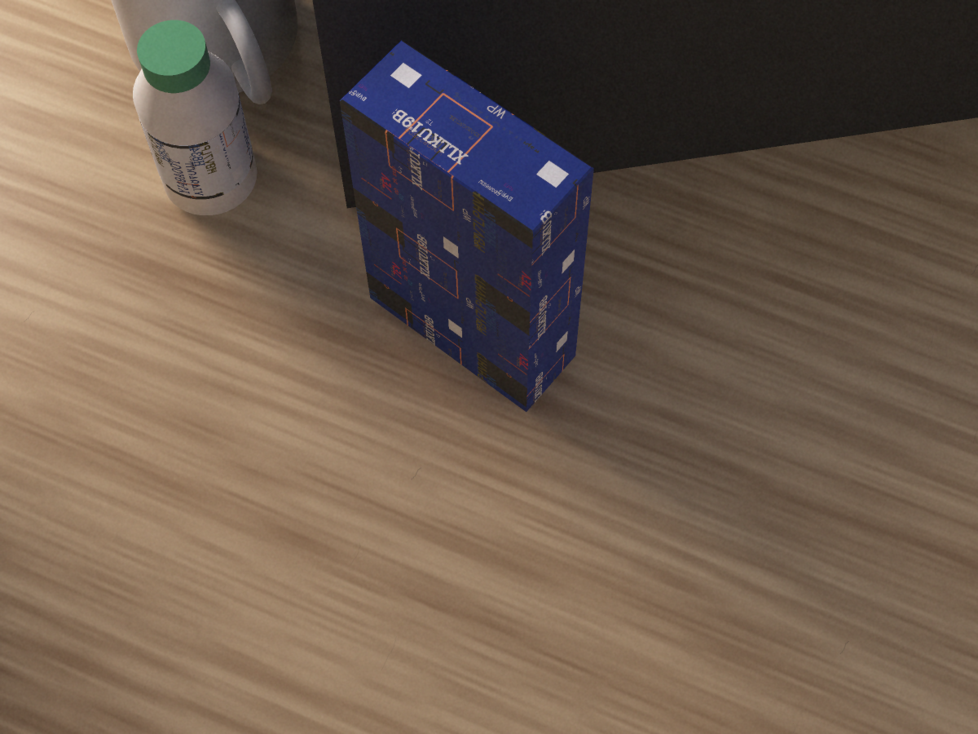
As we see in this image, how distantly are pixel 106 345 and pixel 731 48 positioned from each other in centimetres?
32.0

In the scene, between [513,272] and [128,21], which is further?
[128,21]

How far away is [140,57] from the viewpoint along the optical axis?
0.690 meters

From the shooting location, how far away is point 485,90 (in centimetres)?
70.7

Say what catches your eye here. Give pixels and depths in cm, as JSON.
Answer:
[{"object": "bottle", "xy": [193, 120], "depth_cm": 70.8}]

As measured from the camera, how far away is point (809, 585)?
0.691 m

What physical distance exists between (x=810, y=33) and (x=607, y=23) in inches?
3.88

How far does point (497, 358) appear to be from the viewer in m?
0.700

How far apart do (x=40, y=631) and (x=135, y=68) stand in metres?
0.298

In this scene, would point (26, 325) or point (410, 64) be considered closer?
point (410, 64)

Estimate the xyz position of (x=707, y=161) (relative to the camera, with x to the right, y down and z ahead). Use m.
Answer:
(0.109, -0.102, 0.786)

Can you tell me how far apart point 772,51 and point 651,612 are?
25.8cm

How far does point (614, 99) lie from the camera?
28.75 inches

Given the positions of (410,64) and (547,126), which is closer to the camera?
(410,64)

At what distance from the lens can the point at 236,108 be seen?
2.383 ft

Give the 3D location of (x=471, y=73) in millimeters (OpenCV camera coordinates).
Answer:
(-8, -129, 694)

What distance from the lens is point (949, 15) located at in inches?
28.10

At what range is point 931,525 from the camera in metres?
0.702
